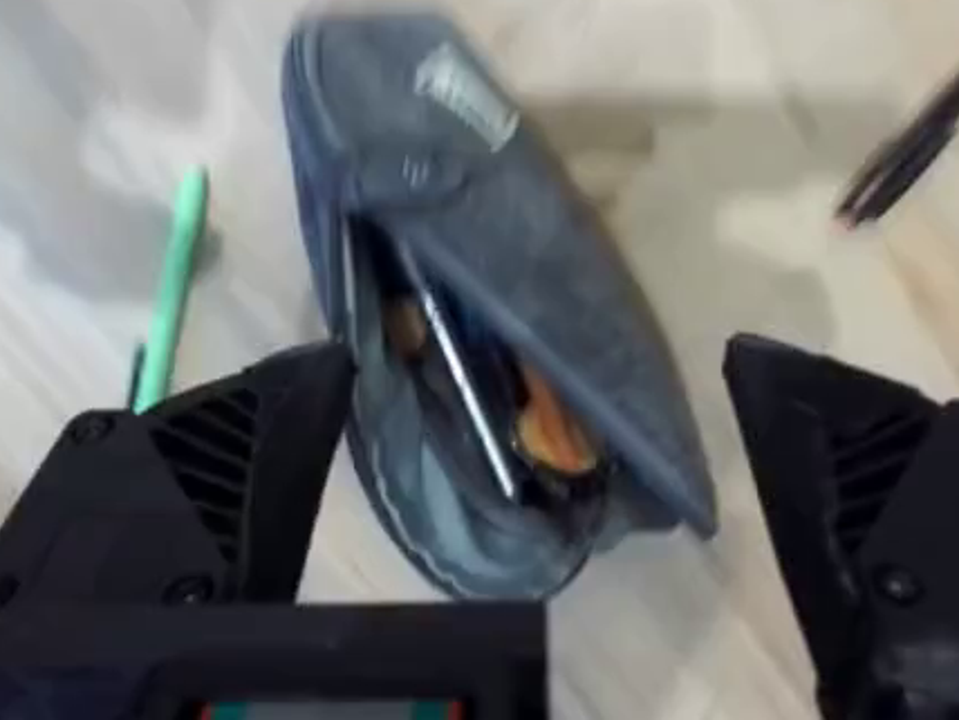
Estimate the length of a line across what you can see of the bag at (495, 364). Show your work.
Real size ≈ 22.6 cm
Opposite edges: (366, 14), (573, 574)
Apparent size = √((573 - 366)² + (574 - 14)²) = 597 px
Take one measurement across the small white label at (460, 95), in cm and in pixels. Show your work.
Real size ≈ 4.1 cm
Opposite edges: (424, 59), (508, 143)
Apparent size = √((508 - 424)² + (143 - 59)²) = 119 px
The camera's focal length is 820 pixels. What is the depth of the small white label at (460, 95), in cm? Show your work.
Depth = focal length · real size / apparent size = 820 · 4.1 / 119 = 28.3 cm
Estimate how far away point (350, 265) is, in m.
0.260
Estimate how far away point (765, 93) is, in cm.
32.9
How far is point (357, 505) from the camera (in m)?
0.379
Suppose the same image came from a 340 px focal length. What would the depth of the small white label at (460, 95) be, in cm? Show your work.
Depth = focal length · real size / apparent size = 340 · 4.1 / 119 = 11.7 cm
